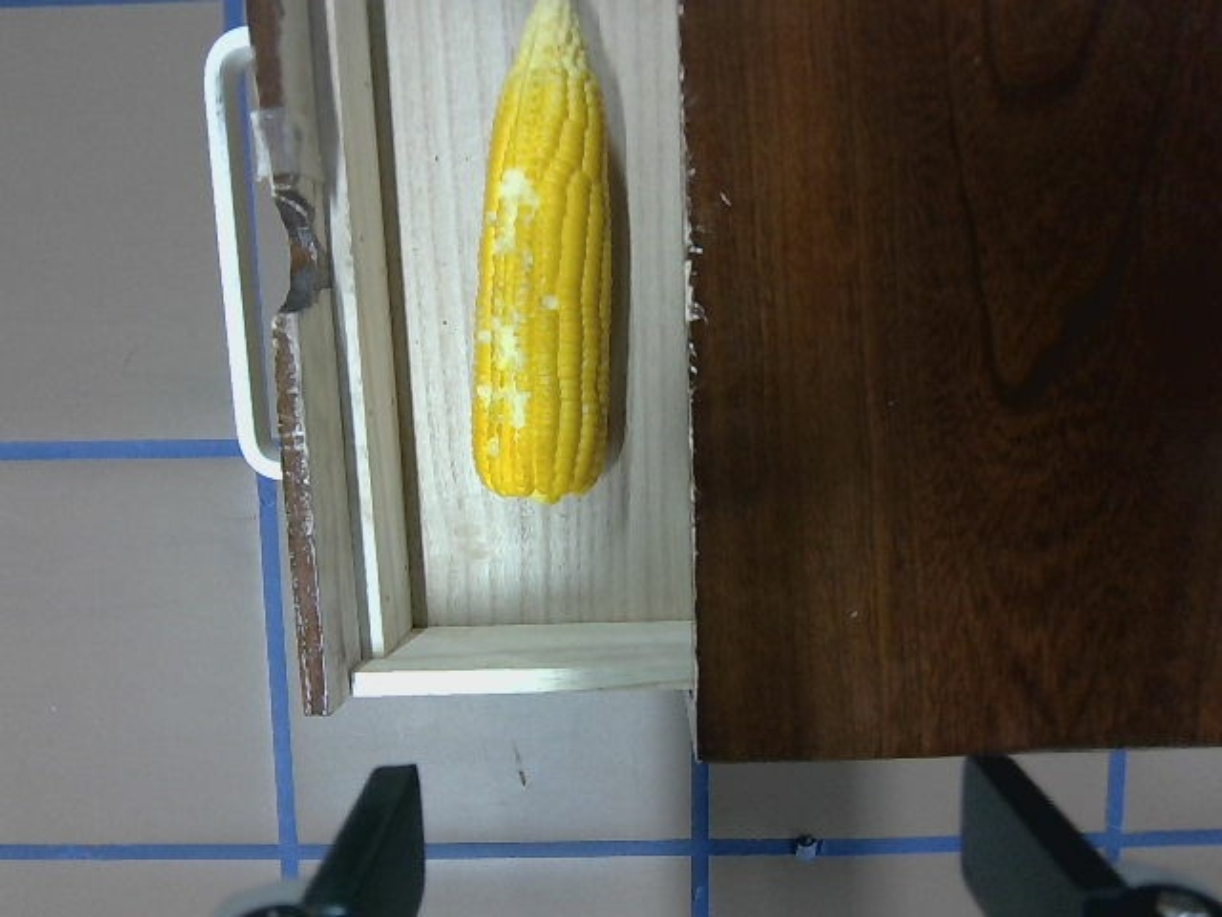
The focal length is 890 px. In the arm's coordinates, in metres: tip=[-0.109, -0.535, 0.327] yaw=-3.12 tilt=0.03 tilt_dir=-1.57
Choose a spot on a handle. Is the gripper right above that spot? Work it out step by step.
Handle: at (231, 56)
Going straight down, the gripper lands at: (649, 559)
Error right in the picture ≈ -0.150 m
Error up in the picture ≈ 0.196 m
Picture right, in the arm's axes = (cos(yaw), sin(yaw)) = (cos(-3.12), sin(-3.12)) = (-1.000, -0.022)
Picture up, in the arm's axes = (-sin(yaw), cos(yaw)) = (0.022, -1.000)
Move = error right × picture right + error up × picture up = -0.150 × (-1.000, -0.022) + 0.196 × (0.022, -1.000) = (0.154, -0.193) m
Goal = tip + move = (-0.109, -0.535) + (0.154, -0.193) = (0.045, -0.728) m
Distance to move = √(0.154² + (-0.193)²) = 0.247 m
Lined up (within 0.02 m)? 0.247 ≥ 0.02, so no
